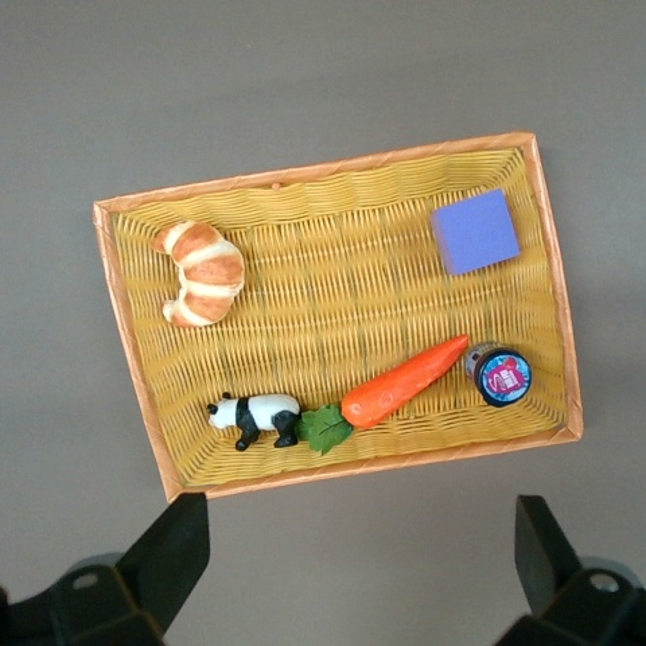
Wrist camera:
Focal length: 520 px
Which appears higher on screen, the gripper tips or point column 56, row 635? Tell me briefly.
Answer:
In the 2D image, the gripper tips appear higher than point column 56, row 635.
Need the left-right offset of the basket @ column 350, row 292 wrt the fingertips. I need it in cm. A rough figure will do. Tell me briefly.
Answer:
Something like 3 cm left.
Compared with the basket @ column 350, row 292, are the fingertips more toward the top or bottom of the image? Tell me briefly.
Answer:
The fingertips are nearer the bottom of the image than the basket @ column 350, row 292.
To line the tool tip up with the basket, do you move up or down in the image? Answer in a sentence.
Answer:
Camera frame says up.
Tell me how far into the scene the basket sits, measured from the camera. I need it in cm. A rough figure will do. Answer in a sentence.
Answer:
I'd estimate 52 cm.
